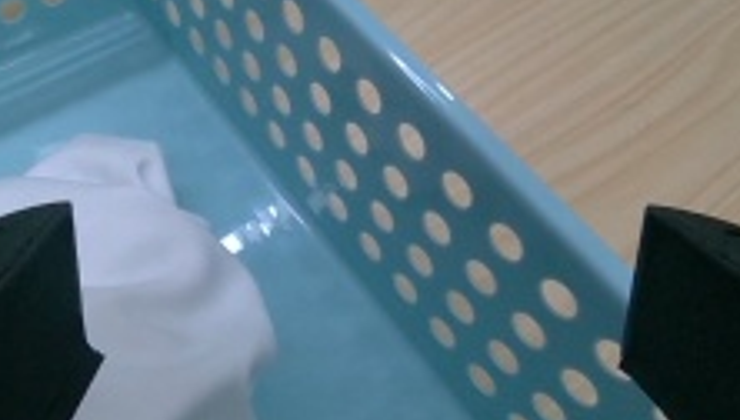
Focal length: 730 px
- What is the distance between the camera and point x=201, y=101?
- 9.6in
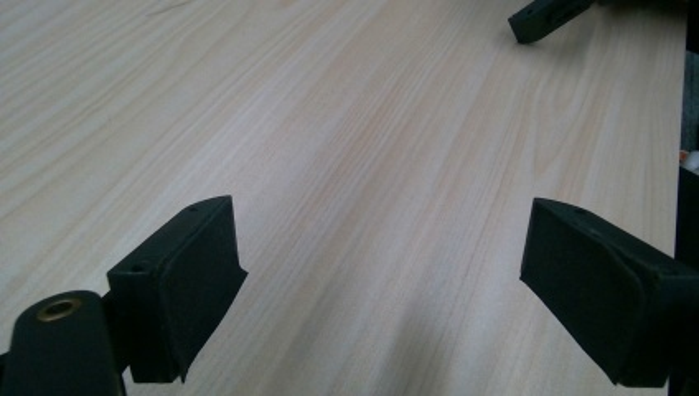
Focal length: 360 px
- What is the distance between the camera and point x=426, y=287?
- 5.6in
